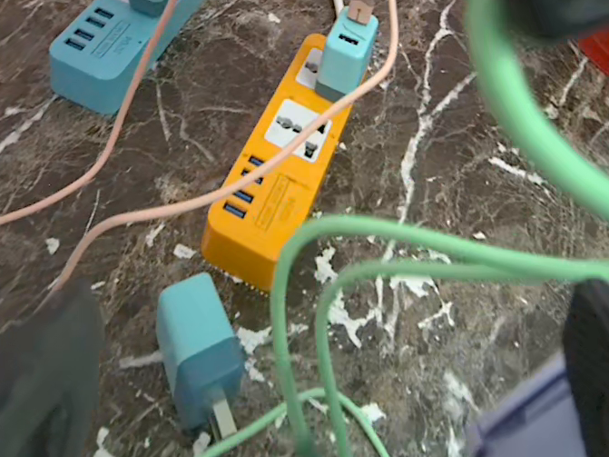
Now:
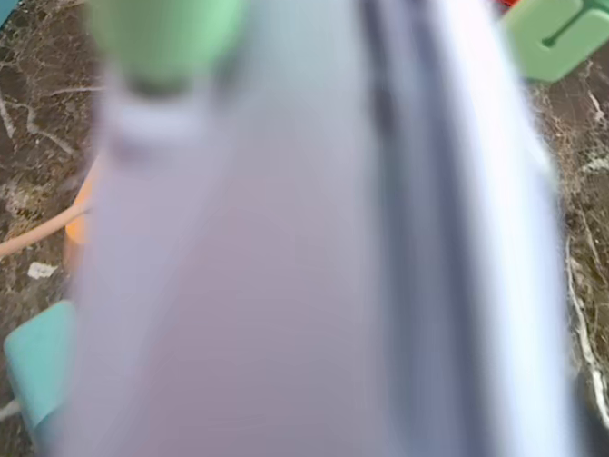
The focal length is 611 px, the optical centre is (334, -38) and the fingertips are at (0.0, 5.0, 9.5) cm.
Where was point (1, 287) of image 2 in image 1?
[153, 259]
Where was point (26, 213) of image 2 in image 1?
[175, 201]
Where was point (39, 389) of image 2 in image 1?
[180, 340]
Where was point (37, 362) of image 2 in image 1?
[179, 318]
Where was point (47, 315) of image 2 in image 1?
[186, 284]
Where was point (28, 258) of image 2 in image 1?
[175, 240]
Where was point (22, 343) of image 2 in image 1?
[168, 302]
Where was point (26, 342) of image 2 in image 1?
[172, 301]
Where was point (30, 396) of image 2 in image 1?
[173, 345]
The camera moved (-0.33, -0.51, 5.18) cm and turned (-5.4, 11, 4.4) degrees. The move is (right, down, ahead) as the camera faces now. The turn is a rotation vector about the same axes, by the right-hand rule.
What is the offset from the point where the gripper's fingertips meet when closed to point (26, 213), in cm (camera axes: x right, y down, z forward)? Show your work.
In image 1: (175, 201)
Lens distortion: small
Corrected for the turn = (175, 201) rotated by (5.4, -11, -4.4) degrees = (67, 167)
Disparity in y = 167 - 213 = -46 px
Pixels from centre = 167 - (-38) = 205 px
Depth = (focal length * move down - pixels from centre * move ahead) / disparity = (611 * (-0.51) - 205 * 5.18) / (-46) = (-311.61 - 1061.9) / (-46) = -1373.51 / (-46) = 29.9 cm
Right of the camera ≈ -15.1 cm
Down from the camera ≈ 11.4 cm
From the fingertips = (right, down, depth) - fingertips = (-15.1, 11.4, 29.9) - (0.0, 5.0, 9.5) = (-15.1, 6.4, 20.4) cm
Would the fingertips close on that exact spot? no
